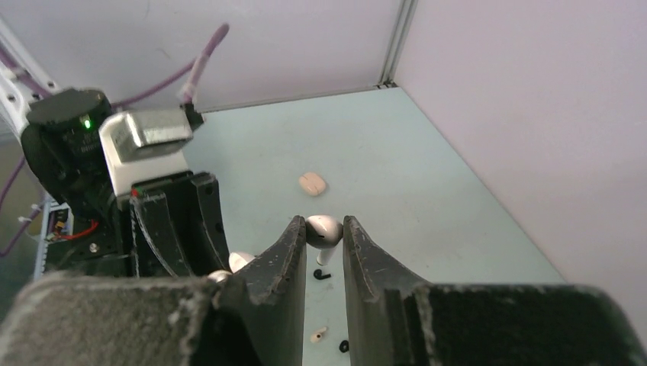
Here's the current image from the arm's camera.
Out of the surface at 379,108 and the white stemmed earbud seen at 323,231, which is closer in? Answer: Should be the white stemmed earbud seen at 323,231.
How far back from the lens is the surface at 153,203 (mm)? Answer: Estimated at 231 mm.
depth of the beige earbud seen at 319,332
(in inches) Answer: Approximately 19.8 in.
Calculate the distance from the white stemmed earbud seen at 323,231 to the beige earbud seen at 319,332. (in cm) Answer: roughly 41.9 cm
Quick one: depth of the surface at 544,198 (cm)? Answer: About 63.1 cm from the camera.
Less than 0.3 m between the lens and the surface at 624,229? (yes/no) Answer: No
